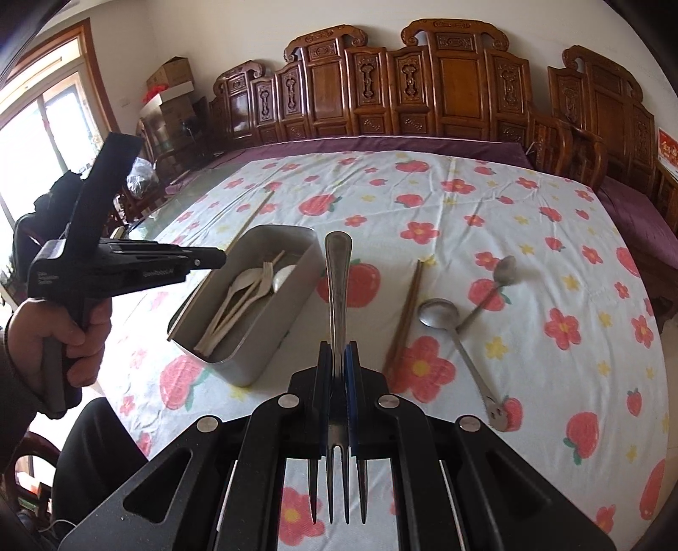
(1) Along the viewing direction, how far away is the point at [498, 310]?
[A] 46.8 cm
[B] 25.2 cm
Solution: B
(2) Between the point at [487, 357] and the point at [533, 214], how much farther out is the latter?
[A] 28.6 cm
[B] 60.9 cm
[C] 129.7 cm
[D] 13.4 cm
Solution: D
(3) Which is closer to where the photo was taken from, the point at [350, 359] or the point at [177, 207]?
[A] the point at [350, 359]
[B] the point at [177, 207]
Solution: A
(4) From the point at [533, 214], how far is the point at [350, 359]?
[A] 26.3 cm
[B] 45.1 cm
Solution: B
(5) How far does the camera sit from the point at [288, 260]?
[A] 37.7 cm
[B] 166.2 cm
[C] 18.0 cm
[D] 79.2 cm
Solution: A
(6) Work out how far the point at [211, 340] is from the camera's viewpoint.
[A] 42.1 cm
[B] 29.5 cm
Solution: B
